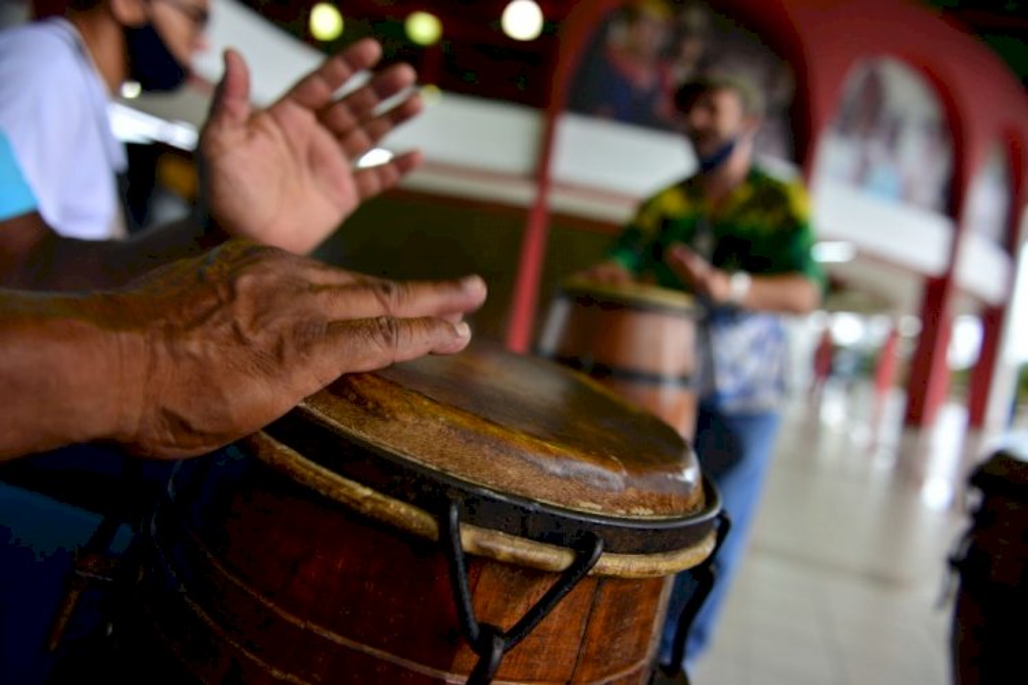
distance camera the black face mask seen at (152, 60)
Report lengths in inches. 54.3
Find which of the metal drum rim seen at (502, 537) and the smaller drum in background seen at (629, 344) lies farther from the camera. smaller drum in background
